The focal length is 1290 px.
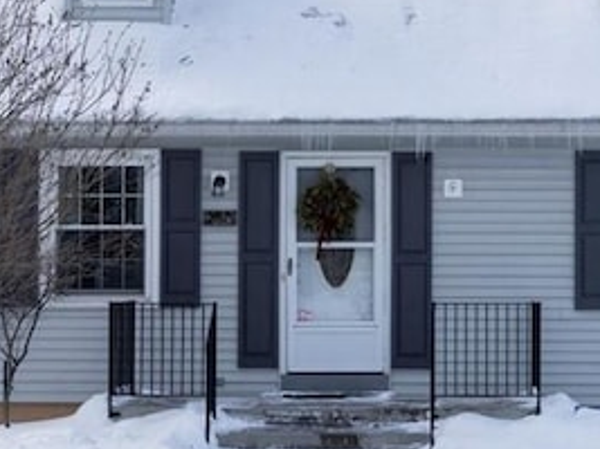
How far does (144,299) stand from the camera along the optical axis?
38.1ft

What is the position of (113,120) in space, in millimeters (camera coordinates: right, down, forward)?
(-1283, -726, 9067)

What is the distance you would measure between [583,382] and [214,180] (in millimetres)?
3725

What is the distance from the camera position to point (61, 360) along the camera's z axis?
38.5 feet

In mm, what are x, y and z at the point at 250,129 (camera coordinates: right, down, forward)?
(-420, -819, 11115)

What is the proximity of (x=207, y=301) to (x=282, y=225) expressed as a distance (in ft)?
3.07

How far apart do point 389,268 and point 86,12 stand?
12.5 feet

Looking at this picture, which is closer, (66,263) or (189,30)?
(66,263)

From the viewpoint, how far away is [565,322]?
1127cm

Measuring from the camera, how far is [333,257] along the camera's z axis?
1158 cm

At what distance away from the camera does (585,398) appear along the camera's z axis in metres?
11.3

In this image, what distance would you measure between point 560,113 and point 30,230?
187 inches

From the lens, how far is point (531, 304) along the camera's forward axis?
11113 mm

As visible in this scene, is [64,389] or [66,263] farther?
[64,389]

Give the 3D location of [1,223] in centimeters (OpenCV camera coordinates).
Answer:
(-177, -1, 791)

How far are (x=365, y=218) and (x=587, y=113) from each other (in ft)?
7.28

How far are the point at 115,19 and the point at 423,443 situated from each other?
510 cm

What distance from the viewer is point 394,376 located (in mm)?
11496

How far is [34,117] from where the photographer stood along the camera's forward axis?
8841 mm

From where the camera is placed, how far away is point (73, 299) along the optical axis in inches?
461
